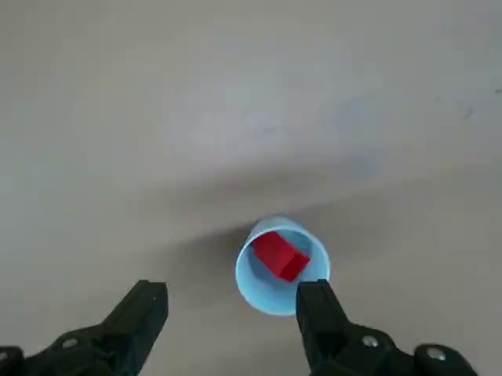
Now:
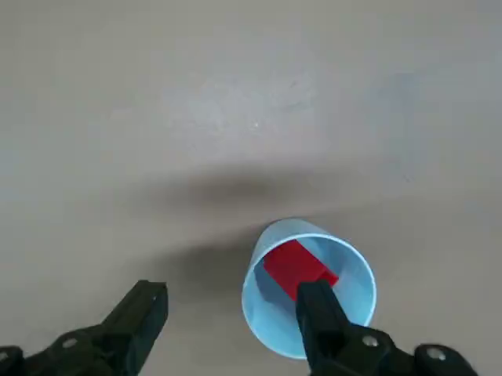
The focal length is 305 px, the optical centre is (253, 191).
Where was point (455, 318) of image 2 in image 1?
[411, 285]
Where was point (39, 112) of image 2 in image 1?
[81, 149]
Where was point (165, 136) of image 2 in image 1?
[174, 160]
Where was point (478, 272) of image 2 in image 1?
[426, 248]
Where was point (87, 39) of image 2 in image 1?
[112, 93]
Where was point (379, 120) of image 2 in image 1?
[337, 135]
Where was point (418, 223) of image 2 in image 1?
[375, 213]
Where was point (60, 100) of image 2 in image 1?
[95, 139]
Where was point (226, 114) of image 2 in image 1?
[219, 140]
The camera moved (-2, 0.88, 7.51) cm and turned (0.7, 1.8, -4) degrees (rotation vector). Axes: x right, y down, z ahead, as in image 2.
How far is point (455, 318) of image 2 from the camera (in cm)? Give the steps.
In image 1: (411, 285)
Lens distortion: small
With the camera's turn undone = (411, 285) rotated by (-0.7, -1.8, 4) degrees = (393, 298)
Parallax in x = 393 - 455 = -62 px
Pixels from centre = 393 - 253 = 140 px
Depth = (focal length * move right - pixels from centre * move ahead) / parallax = (305 * (-2) - 140 * 7.51) / (-62) = (-610 - 1051.4) / (-62) = -1661.4 / (-62) = 26.8 cm
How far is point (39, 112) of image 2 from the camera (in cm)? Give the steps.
In image 1: (81, 149)
Lens distortion: small
With the camera's turn undone = (81, 149) rotated by (-0.7, -1.8, 4) degrees = (72, 140)
Parallax in x = 72 - 39 = 33 px
Pixels from centre = 72 - 253 = -181 px
Depth = (focal length * move right - pixels from centre * move ahead) / parallax = (305 * (-2) - (-181) * 7.51) / 33 = (-610 - (-1359.31)) / 33 = 749.31 / 33 = 22.7 cm
